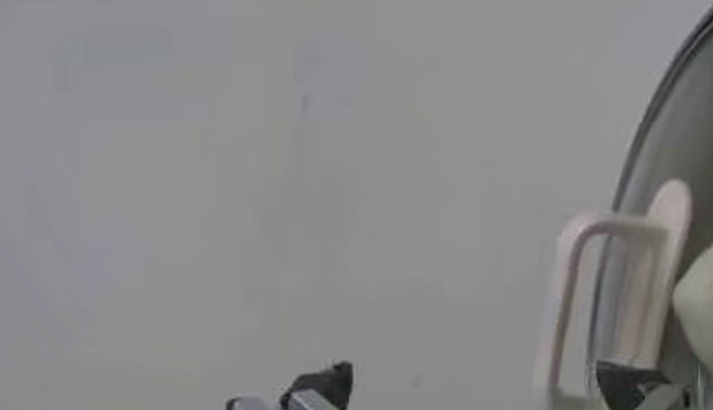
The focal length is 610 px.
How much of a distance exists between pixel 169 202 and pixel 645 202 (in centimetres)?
39.6

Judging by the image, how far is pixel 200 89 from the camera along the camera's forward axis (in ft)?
1.848

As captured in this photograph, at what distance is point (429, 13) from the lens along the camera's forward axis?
21.36 inches

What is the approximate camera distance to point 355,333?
526mm

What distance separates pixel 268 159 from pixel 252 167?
0.016 meters

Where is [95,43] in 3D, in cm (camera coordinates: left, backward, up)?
(22.9, -58.2, 14.3)

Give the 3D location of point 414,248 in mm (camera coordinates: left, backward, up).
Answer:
(-52, -527, -38)

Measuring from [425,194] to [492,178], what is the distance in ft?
0.198

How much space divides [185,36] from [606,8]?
14.87 inches

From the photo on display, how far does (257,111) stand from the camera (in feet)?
1.814

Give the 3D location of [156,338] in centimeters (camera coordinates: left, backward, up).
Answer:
(17.0, -54.6, -11.6)

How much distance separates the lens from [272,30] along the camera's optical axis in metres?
0.558

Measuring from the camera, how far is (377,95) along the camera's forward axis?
1.776 feet

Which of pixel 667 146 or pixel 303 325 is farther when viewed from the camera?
pixel 303 325

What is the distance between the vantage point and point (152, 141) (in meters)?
0.565

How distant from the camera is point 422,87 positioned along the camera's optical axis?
0.538 meters

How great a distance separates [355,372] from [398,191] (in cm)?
16.0

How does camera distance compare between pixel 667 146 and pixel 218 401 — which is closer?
pixel 667 146

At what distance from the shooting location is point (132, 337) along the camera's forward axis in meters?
0.550

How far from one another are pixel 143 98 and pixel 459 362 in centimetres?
36.2
